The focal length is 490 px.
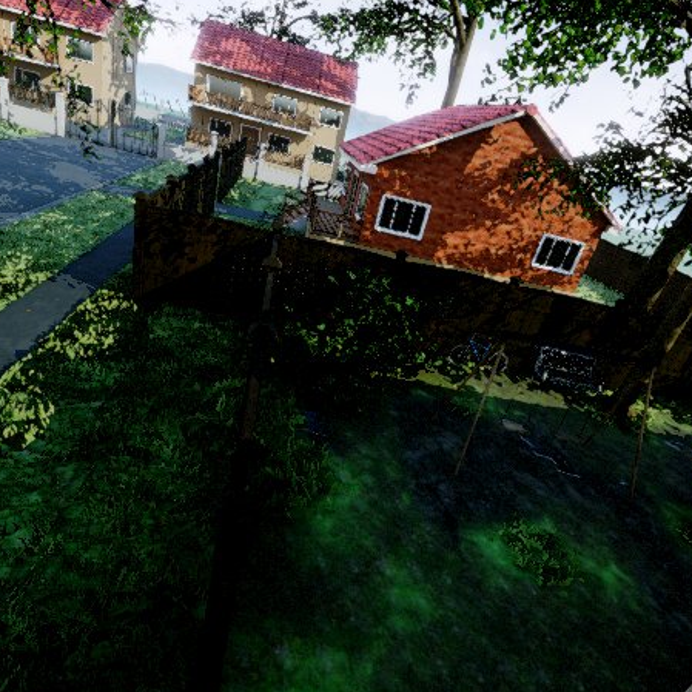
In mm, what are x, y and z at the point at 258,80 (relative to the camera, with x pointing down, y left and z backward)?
(-21676, 7215, -42856)

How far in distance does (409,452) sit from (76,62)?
152ft

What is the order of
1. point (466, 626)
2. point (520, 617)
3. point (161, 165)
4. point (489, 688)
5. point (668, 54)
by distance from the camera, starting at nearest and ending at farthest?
point (489, 688) → point (466, 626) → point (520, 617) → point (668, 54) → point (161, 165)

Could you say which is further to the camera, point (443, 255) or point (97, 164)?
point (97, 164)

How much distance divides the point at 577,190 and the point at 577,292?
45.7 ft

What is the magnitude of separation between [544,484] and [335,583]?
5.00 m

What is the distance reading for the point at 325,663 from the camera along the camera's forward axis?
477cm

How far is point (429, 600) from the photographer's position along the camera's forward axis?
19.1ft

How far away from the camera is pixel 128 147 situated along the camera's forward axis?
37056mm

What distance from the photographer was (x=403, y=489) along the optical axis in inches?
303

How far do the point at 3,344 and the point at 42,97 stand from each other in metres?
40.4

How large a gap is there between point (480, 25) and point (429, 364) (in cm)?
816

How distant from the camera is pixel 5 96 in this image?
32.8 metres

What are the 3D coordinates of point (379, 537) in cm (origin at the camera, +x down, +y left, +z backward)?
(265, -48, -659)

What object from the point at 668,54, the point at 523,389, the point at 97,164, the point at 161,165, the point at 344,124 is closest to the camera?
the point at 668,54

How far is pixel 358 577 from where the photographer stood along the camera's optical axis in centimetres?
587

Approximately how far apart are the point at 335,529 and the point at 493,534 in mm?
2578

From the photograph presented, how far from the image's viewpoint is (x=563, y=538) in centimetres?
741

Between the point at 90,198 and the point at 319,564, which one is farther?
the point at 90,198

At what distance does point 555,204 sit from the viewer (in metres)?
20.6

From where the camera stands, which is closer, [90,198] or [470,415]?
[470,415]

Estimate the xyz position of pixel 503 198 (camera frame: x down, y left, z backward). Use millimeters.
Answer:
(-5803, -6307, -20285)

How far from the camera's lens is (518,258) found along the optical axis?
21366 mm
